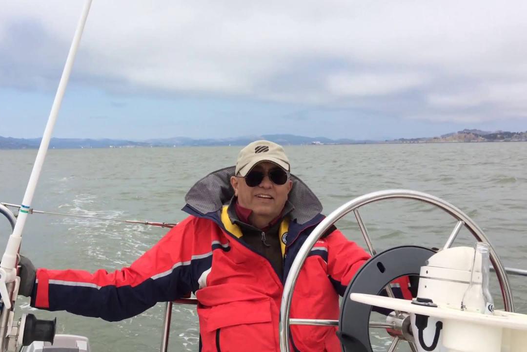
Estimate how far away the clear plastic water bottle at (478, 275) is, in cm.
93.9
